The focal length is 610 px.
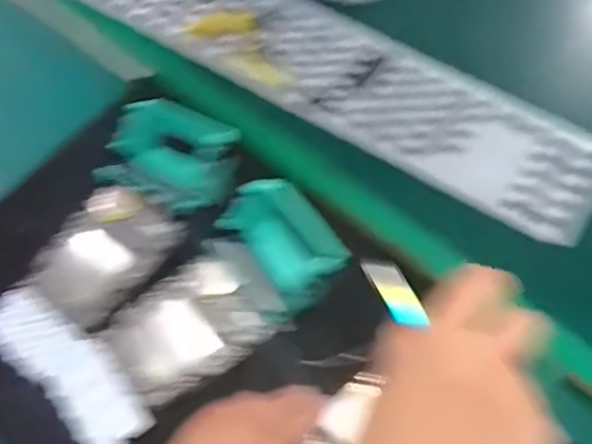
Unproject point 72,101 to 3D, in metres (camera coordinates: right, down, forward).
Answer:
(-0.262, -0.141, 0.699)

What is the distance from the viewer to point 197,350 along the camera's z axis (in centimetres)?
36.6

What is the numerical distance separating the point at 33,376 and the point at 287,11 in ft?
1.104

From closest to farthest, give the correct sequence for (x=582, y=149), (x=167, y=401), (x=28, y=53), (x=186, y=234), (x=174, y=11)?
(x=167, y=401) → (x=186, y=234) → (x=582, y=149) → (x=174, y=11) → (x=28, y=53)

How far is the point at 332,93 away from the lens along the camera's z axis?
45.7 centimetres

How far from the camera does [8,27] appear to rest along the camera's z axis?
0.599 meters

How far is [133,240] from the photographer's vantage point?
396 millimetres

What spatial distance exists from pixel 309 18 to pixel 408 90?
0.106 meters

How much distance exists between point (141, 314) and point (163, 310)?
0.014 meters

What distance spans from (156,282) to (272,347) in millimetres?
85

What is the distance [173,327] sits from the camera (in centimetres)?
37.0

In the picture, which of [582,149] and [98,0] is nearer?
[582,149]

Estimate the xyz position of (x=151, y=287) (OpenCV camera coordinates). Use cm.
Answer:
(-9.3, 4.2, 38.3)

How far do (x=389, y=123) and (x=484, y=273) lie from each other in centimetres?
17.8

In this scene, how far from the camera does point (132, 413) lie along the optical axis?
351mm

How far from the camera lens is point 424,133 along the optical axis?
1.451 ft

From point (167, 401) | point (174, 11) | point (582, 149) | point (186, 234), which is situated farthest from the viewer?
point (174, 11)

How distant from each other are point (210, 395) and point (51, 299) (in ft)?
0.407

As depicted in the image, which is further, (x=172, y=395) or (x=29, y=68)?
(x=29, y=68)

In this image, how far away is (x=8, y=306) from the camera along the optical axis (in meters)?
0.384

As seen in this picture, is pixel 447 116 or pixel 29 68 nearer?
pixel 447 116

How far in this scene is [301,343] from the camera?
374mm

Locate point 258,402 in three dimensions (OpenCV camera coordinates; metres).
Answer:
(-0.022, 0.104, 0.347)
